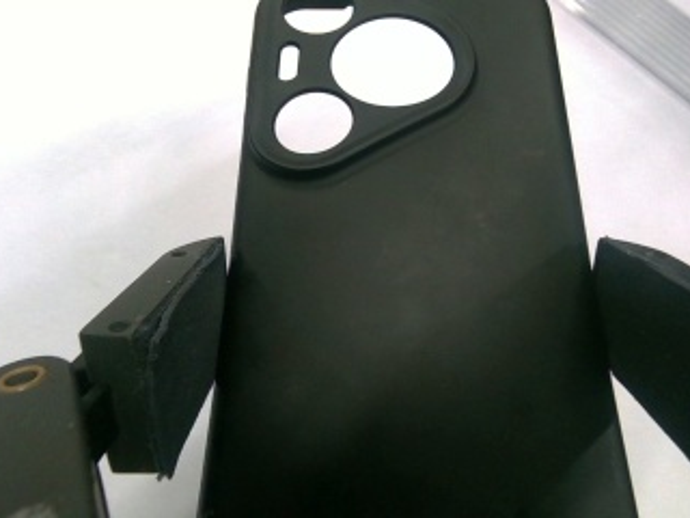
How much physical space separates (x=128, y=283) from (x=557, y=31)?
29.8 centimetres

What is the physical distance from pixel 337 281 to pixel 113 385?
3.9 cm

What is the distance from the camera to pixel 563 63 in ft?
0.944

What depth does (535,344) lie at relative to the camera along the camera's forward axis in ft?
0.259

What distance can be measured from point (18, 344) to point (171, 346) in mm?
125

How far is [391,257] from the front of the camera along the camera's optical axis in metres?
0.086

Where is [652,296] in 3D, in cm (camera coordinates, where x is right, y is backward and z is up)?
(5.0, -7.4, -0.6)

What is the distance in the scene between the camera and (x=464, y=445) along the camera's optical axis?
74 mm

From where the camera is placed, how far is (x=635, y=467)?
0.186m

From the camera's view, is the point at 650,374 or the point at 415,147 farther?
the point at 415,147

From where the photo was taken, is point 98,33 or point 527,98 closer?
point 527,98

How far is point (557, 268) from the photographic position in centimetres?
8.3

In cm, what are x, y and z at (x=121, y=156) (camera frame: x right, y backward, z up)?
(-9.3, -19.8, 4.3)

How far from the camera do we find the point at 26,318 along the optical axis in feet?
0.538

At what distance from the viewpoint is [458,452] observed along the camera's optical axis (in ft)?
0.243

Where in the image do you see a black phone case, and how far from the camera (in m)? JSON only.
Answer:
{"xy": [410, 268], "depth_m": 0.085}

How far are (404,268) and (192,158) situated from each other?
0.149m

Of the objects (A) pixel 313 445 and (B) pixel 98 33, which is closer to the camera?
(A) pixel 313 445
